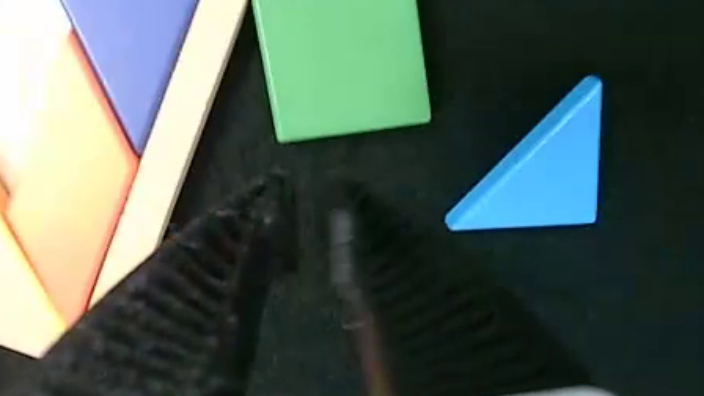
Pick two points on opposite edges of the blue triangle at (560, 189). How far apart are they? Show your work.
True size ~ 2.6 cm
Edge pixels: (515, 144), (593, 222)
Size in the image = sqrt((593 - 515)**2 + (222 - 144)**2) = 110 px
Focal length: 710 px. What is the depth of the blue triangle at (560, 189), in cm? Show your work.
Depth = focal length * true size / size in the image = 710 * 2.6 / 110 = 16.8 cm
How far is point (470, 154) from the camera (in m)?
0.17
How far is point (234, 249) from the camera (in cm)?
10.7
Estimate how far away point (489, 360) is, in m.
0.09
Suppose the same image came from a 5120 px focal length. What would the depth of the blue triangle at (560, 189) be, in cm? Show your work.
Depth = focal length * true size / size in the image = 5120 * 2.6 / 110 = 121.0 cm
